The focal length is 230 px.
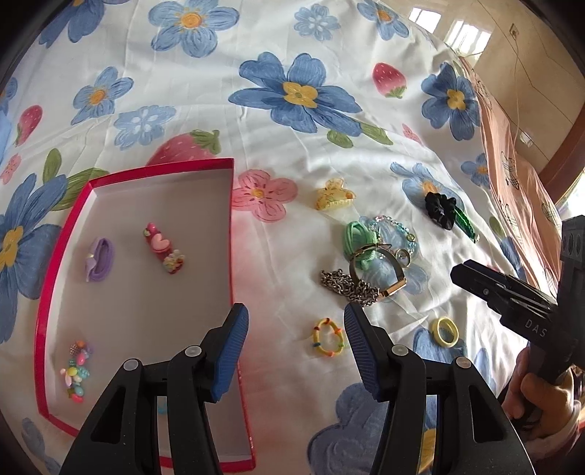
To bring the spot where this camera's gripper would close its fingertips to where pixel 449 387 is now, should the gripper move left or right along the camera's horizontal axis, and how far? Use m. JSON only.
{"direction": "right", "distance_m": 0.055}

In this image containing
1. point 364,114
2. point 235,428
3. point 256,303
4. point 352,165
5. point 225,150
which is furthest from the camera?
point 364,114

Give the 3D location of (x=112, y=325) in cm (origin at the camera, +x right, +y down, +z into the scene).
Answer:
(-16.2, 6.7, 14.1)

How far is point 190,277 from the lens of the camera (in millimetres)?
181

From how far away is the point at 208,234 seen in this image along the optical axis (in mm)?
207

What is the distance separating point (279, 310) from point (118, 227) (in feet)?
0.652

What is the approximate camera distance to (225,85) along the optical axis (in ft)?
1.122

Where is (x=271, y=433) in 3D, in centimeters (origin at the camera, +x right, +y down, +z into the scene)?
(-1.8, 13.2, 12.2)

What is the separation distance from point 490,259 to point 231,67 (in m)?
0.634

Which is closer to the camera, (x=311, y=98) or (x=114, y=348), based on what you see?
(x=114, y=348)

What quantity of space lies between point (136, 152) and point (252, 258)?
10.28 inches

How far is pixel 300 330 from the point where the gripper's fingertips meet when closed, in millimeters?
56

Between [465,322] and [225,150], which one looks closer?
[465,322]

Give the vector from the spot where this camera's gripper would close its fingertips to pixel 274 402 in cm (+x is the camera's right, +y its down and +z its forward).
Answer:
(-1.6, 7.6, 0.7)

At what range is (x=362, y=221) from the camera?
26.4cm

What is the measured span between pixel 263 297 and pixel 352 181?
0.196m

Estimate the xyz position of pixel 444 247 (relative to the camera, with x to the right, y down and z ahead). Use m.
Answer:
(0.218, -0.004, 0.281)

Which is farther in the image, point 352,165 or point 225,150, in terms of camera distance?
point 352,165

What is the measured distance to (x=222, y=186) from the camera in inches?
9.41

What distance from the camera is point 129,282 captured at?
166mm

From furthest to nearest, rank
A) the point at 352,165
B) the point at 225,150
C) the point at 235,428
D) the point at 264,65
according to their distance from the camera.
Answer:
the point at 264,65, the point at 352,165, the point at 225,150, the point at 235,428

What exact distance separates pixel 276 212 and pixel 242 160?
3.61 inches

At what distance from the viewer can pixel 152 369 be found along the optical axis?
6.5 centimetres

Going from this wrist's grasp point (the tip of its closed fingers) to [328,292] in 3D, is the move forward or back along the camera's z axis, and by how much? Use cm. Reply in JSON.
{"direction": "forward", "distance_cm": 7.4}

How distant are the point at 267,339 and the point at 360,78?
0.606 metres

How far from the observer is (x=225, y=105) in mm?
325

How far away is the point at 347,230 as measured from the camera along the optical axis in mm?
243
